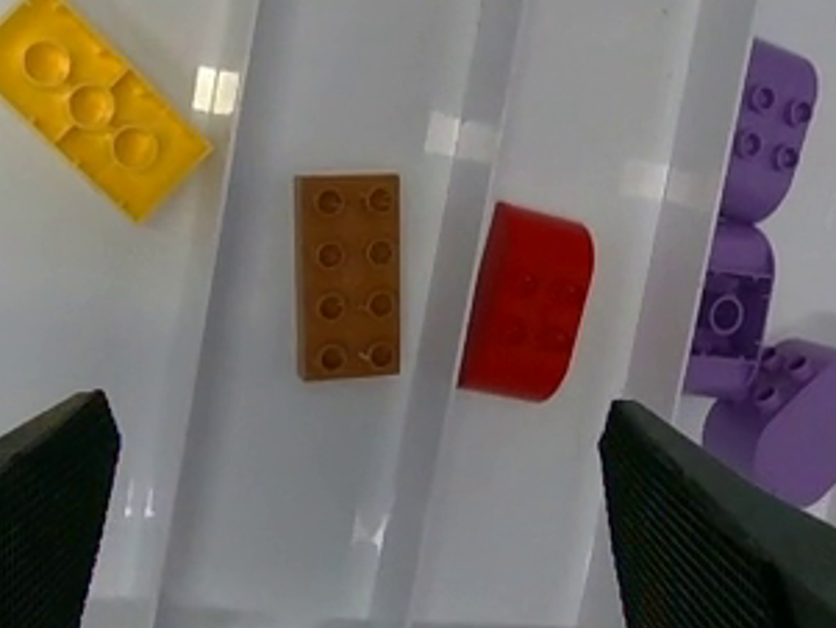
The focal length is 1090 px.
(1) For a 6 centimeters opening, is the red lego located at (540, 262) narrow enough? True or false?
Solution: true
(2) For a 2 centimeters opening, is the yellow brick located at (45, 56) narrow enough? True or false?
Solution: false
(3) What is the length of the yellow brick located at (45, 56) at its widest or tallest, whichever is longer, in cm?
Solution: 6 centimeters
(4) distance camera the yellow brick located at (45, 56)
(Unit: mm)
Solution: 292 millimeters
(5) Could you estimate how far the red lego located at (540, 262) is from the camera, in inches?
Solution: 14 inches
